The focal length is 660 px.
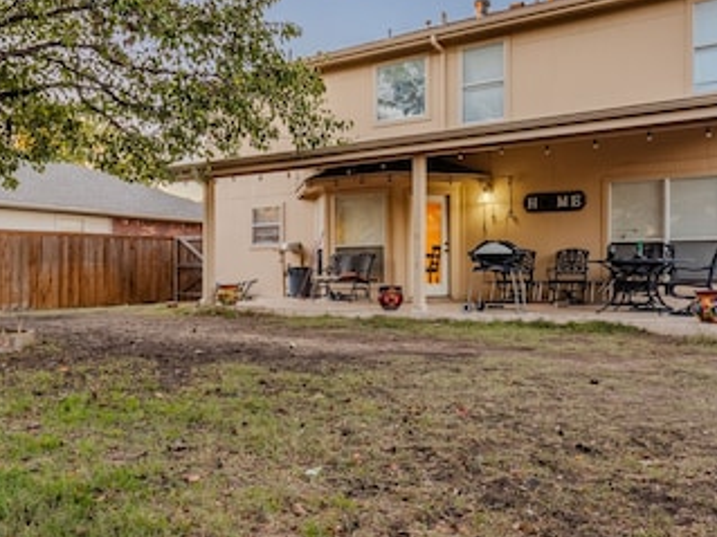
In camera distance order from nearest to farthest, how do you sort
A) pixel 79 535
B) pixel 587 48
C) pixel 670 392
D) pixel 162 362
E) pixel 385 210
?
pixel 79 535, pixel 670 392, pixel 162 362, pixel 587 48, pixel 385 210

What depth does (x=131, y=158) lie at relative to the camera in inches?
339

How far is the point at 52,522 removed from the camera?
2.79 meters

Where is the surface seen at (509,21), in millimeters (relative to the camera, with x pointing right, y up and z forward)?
(2580, 4291, 11183)

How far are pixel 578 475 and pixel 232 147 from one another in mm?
6431

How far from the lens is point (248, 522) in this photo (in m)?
2.92

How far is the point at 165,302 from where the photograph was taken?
1637cm

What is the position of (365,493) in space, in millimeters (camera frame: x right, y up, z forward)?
(22, -1077, 3301)

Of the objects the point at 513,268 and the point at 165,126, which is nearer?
the point at 165,126

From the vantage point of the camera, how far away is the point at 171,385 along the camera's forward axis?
5.63 meters

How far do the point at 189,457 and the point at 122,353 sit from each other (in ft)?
12.9

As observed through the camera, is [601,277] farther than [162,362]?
Yes

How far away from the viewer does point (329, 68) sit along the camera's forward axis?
1358 centimetres

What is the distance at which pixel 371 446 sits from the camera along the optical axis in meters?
4.04

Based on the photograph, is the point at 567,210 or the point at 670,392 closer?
the point at 670,392

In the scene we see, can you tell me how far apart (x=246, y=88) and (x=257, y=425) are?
14.9ft

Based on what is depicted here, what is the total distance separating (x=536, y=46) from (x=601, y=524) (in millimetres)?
9887

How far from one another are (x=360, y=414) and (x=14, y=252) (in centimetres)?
1182

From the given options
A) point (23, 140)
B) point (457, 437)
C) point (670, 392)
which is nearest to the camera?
point (457, 437)

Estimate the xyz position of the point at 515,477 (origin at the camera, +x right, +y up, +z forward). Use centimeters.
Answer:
(80, -106, 355)

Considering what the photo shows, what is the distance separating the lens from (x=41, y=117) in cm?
812

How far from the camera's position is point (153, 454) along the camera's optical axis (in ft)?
12.4

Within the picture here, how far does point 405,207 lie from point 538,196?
2.54m
